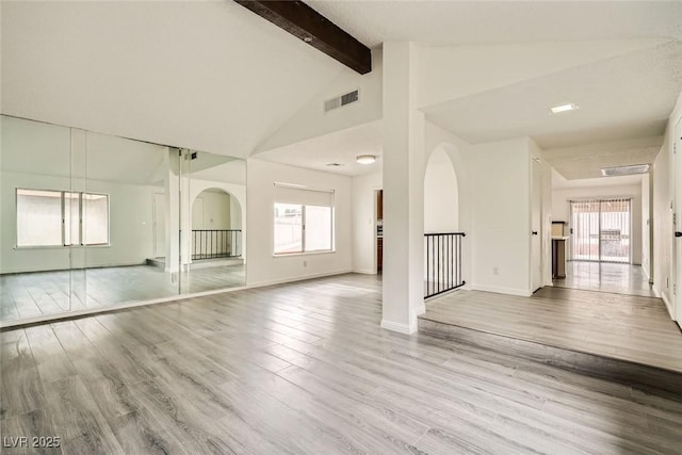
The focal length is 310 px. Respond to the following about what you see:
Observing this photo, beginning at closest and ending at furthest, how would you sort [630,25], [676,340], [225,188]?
[630,25] → [676,340] → [225,188]

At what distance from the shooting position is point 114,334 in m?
3.42

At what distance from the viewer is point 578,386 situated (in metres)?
2.26

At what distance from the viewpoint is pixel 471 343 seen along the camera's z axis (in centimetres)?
305

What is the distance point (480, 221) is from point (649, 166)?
3925 mm

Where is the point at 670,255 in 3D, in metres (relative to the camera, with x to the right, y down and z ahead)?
(3.73, 0.31, 3.45)

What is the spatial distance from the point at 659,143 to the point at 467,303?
11.3ft

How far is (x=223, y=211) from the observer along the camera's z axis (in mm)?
5758

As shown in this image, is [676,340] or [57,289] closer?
[676,340]

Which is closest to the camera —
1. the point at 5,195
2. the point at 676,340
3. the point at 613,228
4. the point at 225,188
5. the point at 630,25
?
the point at 630,25

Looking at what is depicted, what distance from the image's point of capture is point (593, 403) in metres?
2.03

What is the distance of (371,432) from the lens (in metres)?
1.76

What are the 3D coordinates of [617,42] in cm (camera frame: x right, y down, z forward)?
(211, -141, 233)

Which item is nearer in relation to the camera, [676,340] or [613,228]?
[676,340]

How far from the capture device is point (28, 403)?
2.05 meters

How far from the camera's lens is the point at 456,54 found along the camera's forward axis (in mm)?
3162

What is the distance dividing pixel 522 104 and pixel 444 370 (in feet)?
9.20

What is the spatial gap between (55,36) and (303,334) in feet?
12.8

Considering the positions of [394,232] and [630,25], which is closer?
[630,25]

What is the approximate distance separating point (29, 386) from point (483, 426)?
10.5ft

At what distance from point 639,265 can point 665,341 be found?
797 centimetres

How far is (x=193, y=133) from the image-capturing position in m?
4.87

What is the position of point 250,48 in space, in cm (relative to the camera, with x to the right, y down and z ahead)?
(-110, -218, 372)
